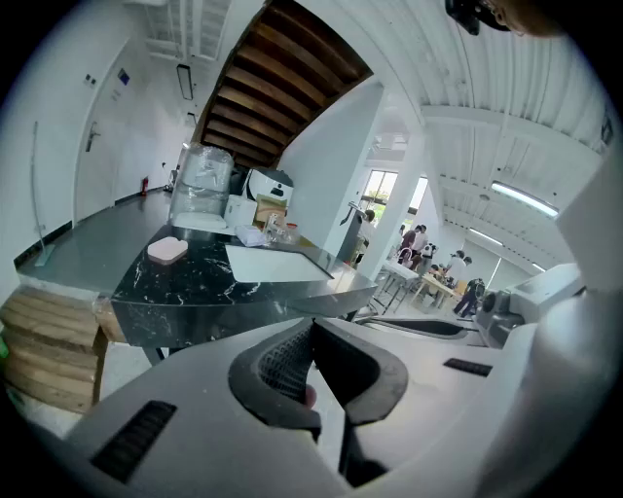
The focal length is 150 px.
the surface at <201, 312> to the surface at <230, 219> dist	1.21m
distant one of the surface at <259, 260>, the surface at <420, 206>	the surface at <420, 206>
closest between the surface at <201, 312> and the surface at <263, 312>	the surface at <201, 312>
